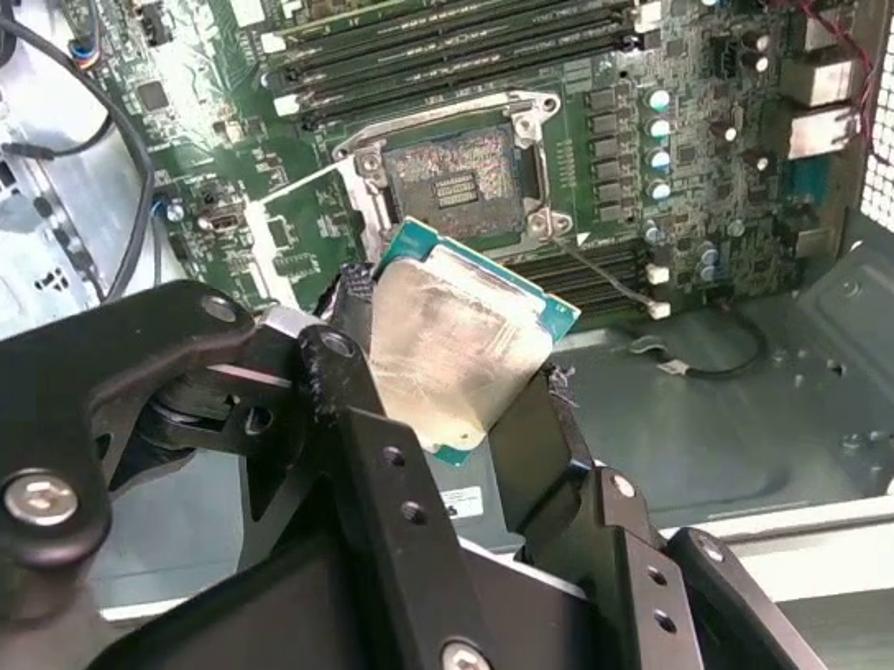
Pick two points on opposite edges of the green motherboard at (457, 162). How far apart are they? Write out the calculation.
True size ≈ 30.3 cm
Opposite edges: (156, 162), (832, 162)
Size in the image = 832 − 156 = 676 px
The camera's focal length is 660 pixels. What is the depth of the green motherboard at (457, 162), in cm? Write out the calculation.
Distance from the camera = focal length × true size / size in the image = 660 × 30.3 / 676 = 29.6 cm
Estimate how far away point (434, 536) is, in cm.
7.7
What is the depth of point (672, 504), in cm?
24.5
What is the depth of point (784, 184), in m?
0.300
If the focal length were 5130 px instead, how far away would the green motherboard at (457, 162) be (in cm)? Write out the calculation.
Distance from the camera = focal length × true size / size in the image = 5130 × 30.3 / 676 = 229.9 cm
